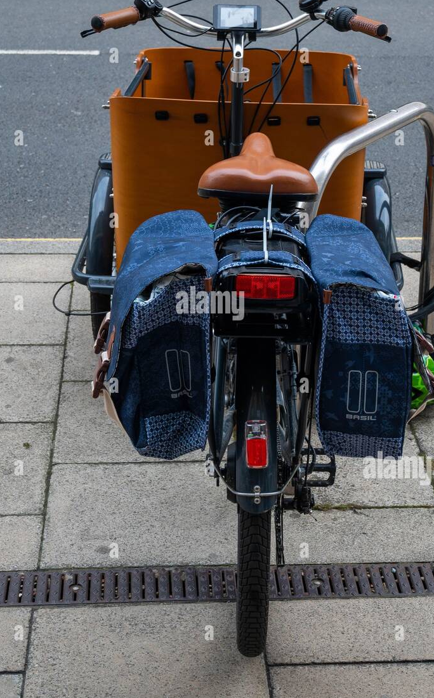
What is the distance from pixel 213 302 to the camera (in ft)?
7.76

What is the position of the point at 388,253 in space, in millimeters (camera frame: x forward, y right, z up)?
(4429, 785, 437)

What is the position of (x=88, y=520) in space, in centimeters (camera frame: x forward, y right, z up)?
(353, -47, -62)

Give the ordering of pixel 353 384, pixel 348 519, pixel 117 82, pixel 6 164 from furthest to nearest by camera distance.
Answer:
1. pixel 117 82
2. pixel 6 164
3. pixel 348 519
4. pixel 353 384

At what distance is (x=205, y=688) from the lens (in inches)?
113

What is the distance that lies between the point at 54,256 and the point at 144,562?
2655 millimetres

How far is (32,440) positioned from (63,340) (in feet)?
2.77

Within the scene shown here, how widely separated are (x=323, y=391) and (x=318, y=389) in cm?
1

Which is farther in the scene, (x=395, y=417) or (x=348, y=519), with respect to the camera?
(x=348, y=519)

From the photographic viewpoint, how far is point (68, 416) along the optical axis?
4.15 m

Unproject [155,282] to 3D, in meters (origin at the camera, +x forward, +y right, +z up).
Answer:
(2.37, -0.15, 0.16)

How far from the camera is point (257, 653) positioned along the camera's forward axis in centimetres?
297

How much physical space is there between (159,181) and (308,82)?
0.99 m

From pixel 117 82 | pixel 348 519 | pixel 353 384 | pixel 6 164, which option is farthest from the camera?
pixel 117 82

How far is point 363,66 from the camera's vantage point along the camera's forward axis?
8.87 meters

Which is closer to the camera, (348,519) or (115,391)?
(115,391)

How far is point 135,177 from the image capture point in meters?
3.91

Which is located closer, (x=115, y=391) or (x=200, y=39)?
(x=115, y=391)

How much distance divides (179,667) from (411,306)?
2734mm

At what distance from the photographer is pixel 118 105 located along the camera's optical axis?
3.77 metres

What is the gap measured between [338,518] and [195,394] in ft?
4.38

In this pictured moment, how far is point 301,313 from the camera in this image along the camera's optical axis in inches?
96.9

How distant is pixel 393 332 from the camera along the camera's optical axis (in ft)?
7.76
